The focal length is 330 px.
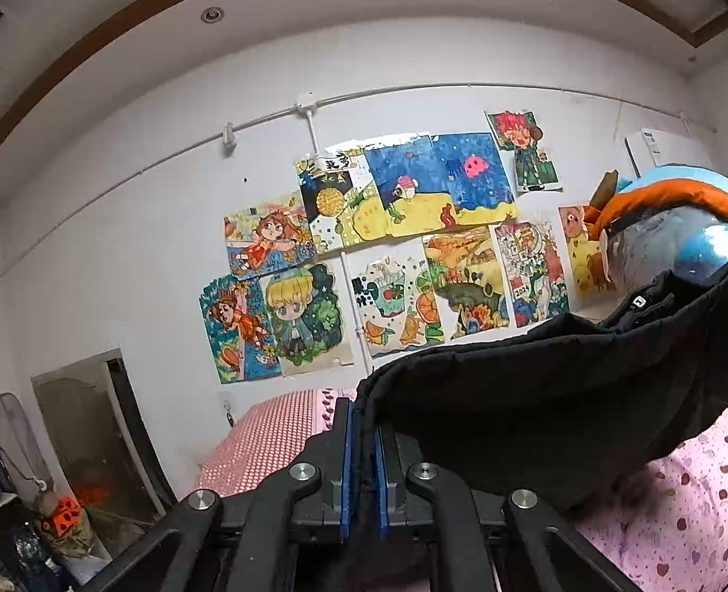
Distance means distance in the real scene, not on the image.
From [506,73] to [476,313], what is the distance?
1070mm

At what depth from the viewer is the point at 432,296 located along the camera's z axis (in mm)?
1083

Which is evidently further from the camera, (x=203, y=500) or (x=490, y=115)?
(x=490, y=115)

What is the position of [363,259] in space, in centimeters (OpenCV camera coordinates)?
(-0.3, -12.2, 108.0)

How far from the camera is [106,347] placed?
109.2 cm

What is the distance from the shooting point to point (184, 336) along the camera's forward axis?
3.567ft

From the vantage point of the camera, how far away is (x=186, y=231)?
1.08 metres

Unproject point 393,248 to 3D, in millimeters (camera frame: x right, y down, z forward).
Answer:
(99, -160, 1080)

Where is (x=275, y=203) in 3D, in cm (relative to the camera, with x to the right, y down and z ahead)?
(-30.5, -32.5, 107.9)

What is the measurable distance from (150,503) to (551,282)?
77.83 inches

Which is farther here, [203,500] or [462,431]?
[462,431]

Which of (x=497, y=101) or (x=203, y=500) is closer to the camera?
(x=203, y=500)

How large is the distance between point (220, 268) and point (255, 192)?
29.8cm

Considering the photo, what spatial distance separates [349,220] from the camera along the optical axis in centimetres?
107.5

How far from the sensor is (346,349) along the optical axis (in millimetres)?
1083

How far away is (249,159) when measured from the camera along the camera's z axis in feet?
3.55

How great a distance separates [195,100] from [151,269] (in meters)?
0.75

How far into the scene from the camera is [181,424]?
1.09 m

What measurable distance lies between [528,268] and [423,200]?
0.45 metres

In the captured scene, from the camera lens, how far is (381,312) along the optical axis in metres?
1.08

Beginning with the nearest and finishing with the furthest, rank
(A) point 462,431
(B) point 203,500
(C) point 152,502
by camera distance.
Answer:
(B) point 203,500
(A) point 462,431
(C) point 152,502

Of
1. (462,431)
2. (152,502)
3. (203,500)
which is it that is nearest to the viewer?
(203,500)

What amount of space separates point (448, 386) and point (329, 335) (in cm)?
99.2
